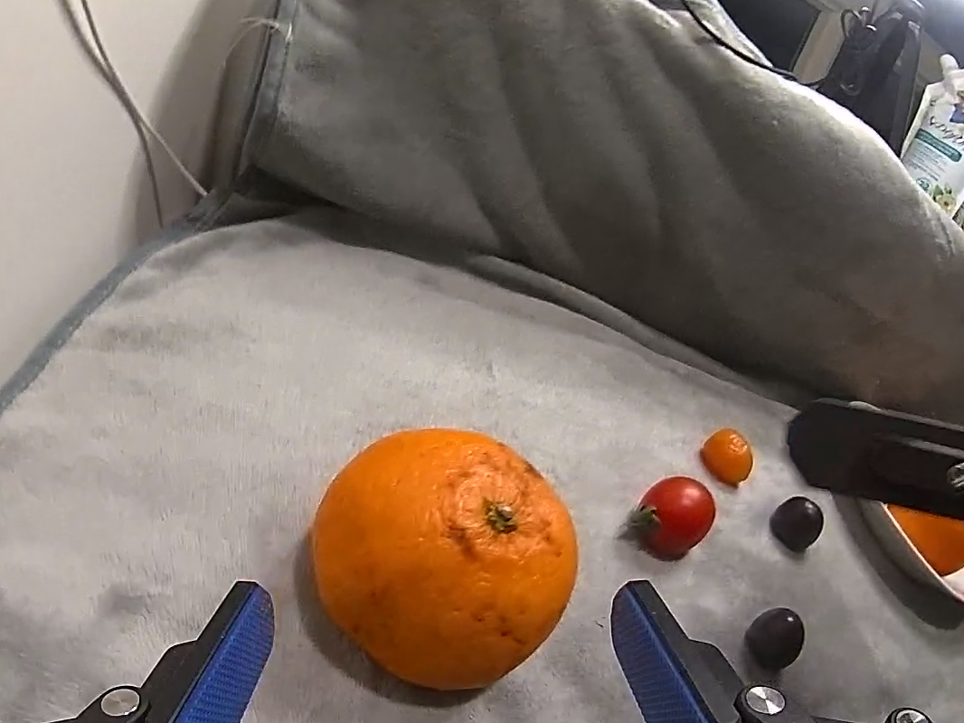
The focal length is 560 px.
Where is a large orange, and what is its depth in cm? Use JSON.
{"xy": [446, 557], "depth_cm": 12.5}
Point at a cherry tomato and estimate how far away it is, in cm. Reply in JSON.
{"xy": [672, 520], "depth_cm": 20.2}
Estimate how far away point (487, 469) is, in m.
0.143
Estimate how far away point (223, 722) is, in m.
0.086
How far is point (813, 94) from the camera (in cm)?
23.6
